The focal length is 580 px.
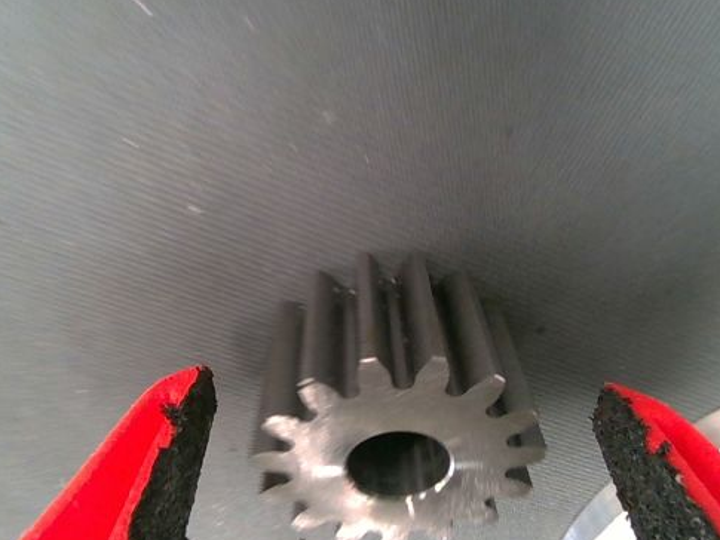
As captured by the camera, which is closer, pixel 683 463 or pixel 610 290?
pixel 683 463

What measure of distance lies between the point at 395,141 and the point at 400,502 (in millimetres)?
53

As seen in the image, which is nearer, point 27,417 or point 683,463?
point 683,463

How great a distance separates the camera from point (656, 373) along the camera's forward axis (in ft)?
0.351

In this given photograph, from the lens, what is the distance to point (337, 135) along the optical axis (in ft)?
0.261

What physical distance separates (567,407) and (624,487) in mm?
23

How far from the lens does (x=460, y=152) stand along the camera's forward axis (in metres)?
0.082

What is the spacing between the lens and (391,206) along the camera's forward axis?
0.282 ft

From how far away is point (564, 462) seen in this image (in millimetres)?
121

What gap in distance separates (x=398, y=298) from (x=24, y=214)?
0.058 m

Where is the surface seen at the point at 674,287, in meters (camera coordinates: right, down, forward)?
(0.052, 0.003, 0.096)

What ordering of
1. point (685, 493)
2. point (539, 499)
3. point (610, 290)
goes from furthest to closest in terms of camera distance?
1. point (539, 499)
2. point (610, 290)
3. point (685, 493)

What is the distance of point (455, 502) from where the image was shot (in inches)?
3.41

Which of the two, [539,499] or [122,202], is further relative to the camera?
[539,499]

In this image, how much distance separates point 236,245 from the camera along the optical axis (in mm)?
89

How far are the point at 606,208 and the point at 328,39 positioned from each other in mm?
48

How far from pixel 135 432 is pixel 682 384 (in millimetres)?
96

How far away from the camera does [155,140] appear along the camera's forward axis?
0.079 metres

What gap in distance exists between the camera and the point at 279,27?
71mm

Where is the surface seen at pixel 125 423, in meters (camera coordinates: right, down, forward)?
(-0.032, 0.021, 0.079)

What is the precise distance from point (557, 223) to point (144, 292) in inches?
2.61

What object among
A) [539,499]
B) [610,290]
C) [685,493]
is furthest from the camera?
[539,499]

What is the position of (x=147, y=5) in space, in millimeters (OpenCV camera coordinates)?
(-26, -33, 69)
